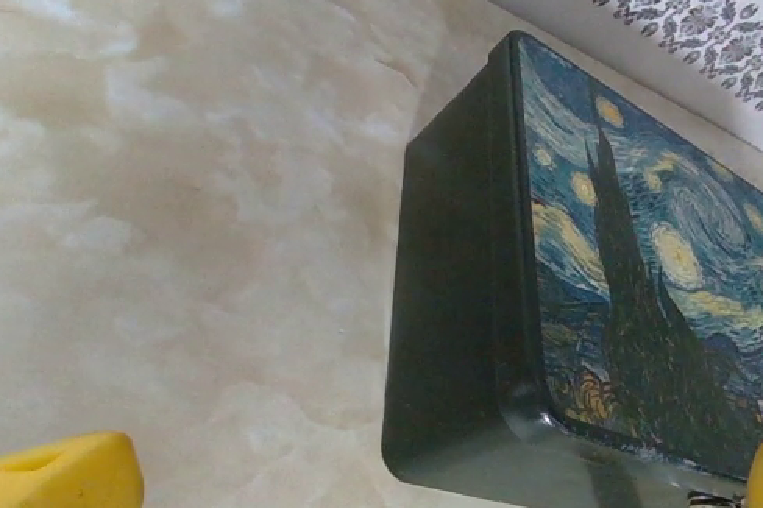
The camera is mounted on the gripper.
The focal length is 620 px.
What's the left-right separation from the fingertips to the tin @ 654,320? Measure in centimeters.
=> right by 7.7
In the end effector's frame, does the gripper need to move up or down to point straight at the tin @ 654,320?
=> down
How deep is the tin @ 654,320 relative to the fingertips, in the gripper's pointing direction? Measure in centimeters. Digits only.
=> 12.0
